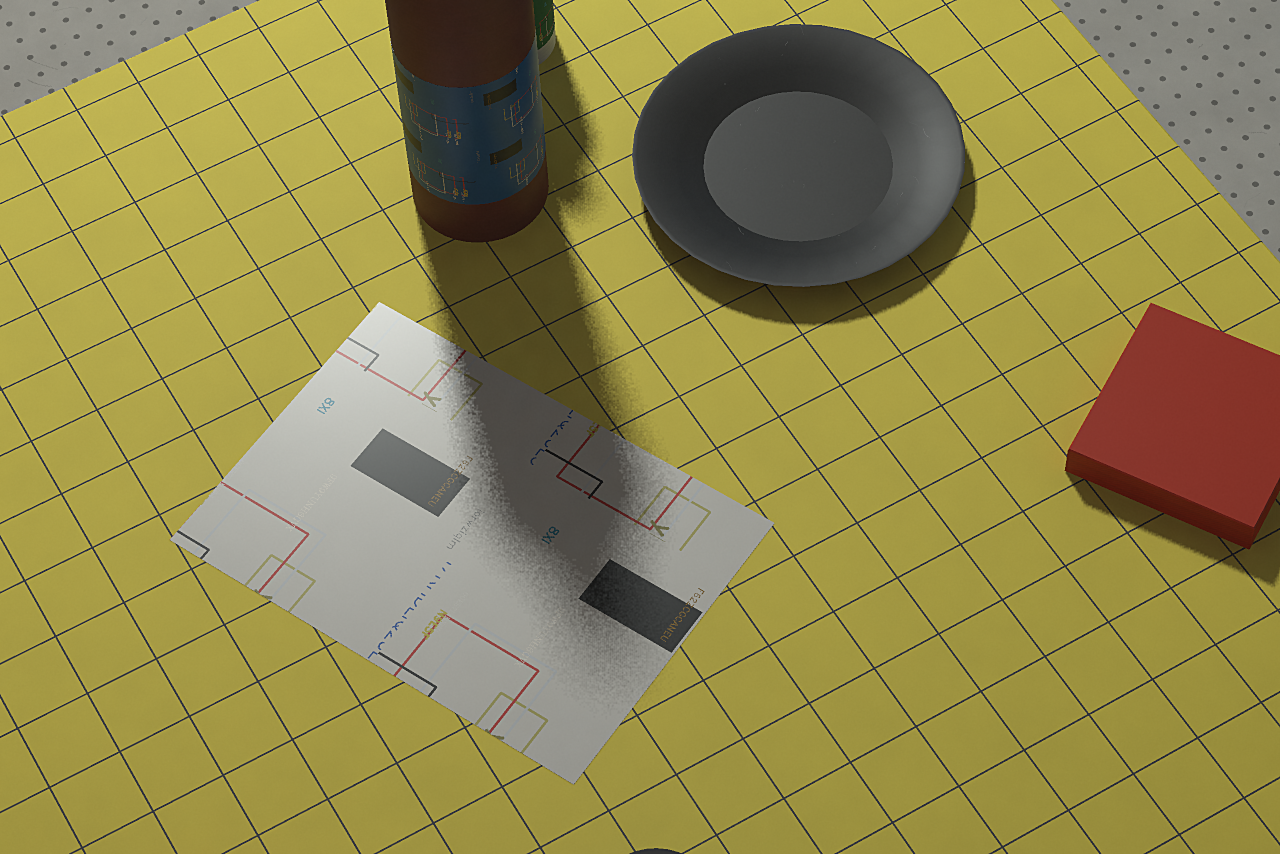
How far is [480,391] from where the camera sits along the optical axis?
2.00 m

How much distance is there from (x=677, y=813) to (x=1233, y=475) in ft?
1.28

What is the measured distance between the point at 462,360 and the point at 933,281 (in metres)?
0.30

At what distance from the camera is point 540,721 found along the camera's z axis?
1.88 metres

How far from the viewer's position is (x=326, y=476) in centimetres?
197.2

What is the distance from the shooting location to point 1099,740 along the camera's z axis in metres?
1.86

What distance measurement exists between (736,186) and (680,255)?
0.206ft

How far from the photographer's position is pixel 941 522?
6.370 ft

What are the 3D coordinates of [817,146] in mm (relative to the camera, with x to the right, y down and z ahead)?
(115, -181, 2096)

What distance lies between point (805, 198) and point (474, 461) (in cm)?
28.3

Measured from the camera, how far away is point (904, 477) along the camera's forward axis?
1.96m

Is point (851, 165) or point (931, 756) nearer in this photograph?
point (931, 756)

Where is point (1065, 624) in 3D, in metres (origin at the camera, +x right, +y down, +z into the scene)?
(0.249, 0.116, 1.901)

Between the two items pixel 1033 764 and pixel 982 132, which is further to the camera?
pixel 982 132

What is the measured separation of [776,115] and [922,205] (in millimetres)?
123

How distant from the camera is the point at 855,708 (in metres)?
1.87

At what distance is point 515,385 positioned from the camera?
6.577 ft

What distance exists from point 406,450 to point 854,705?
0.32m

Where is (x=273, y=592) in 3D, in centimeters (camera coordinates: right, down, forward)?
(-21.8, 9.8, 192.8)

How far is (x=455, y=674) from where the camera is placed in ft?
6.21

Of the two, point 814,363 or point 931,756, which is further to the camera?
point 814,363
